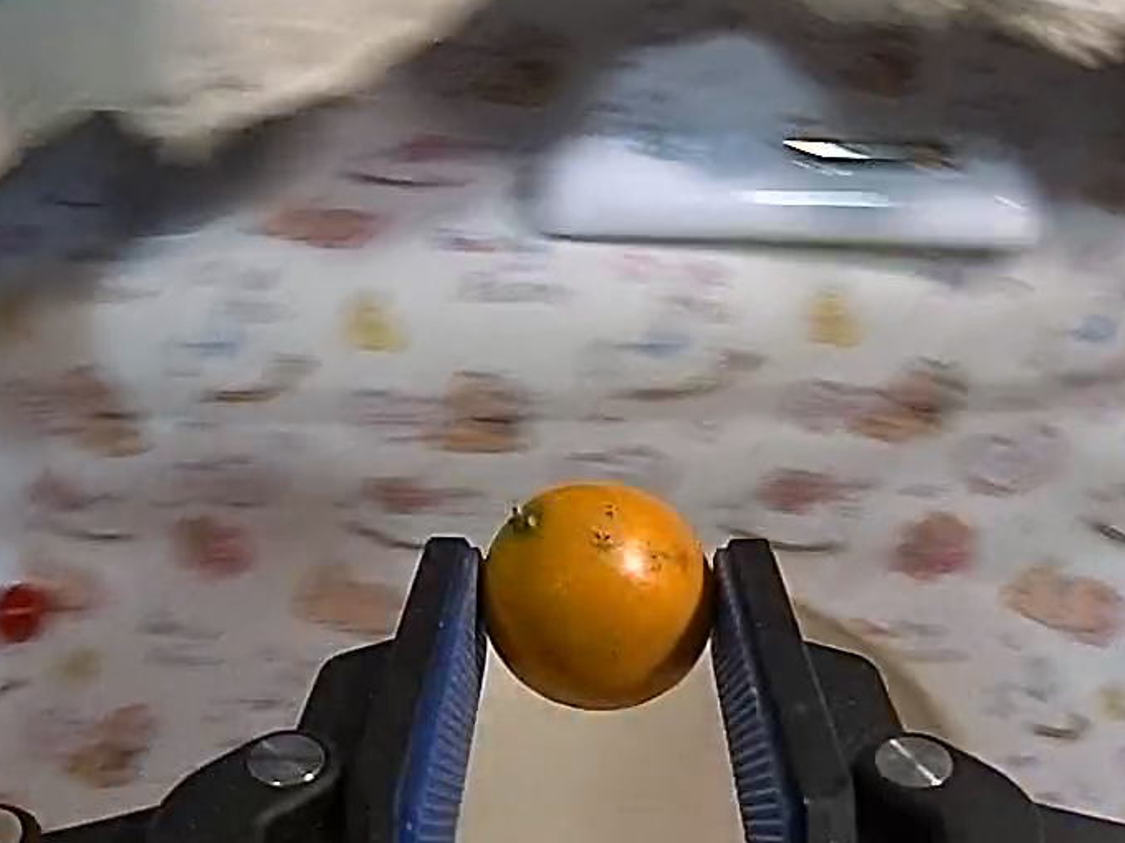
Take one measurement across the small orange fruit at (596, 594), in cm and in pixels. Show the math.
Physical span: about 2.7 cm
Edge pixels: (596, 483), (596, 711)
Span in the image = 711 - 483 = 228 px
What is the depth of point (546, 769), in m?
0.284
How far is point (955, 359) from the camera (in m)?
0.287
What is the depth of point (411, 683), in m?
0.090
